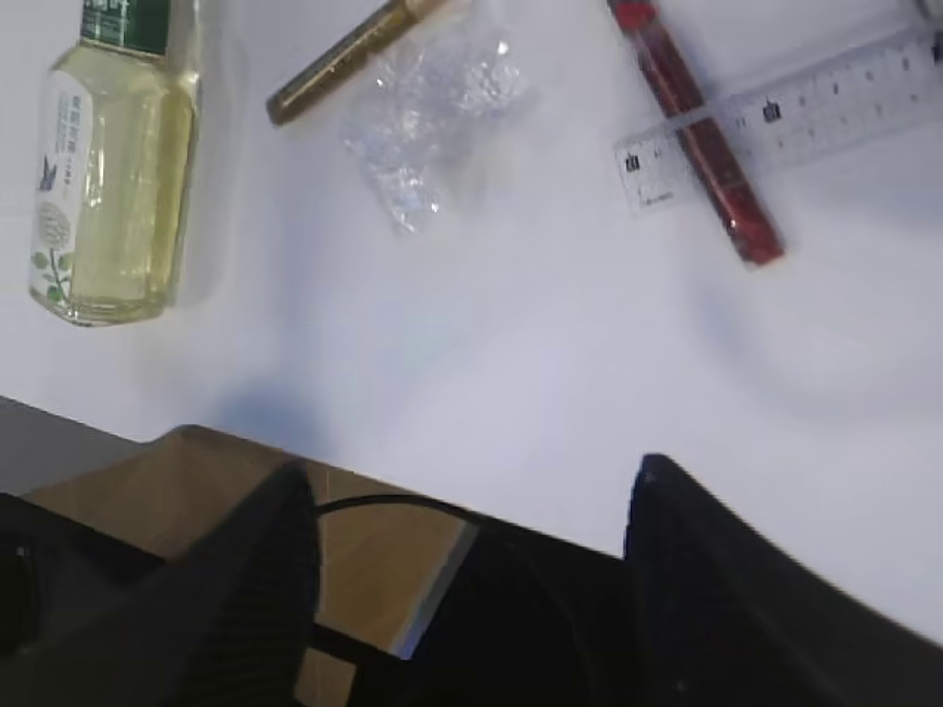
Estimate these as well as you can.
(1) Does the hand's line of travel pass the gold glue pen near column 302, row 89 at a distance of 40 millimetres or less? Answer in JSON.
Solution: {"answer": false}
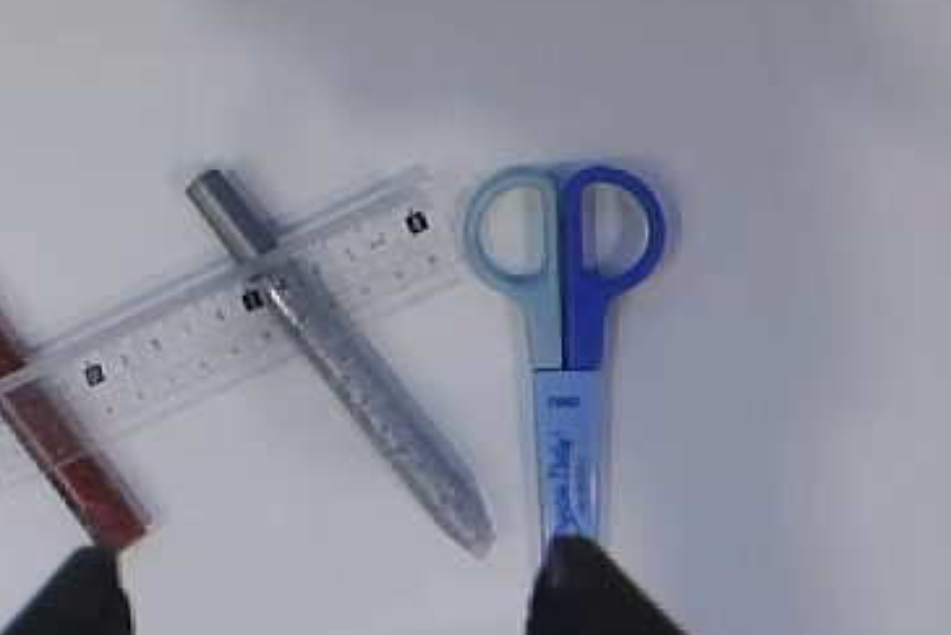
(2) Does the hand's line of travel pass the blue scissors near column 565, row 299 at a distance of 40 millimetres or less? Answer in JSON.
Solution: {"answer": false}
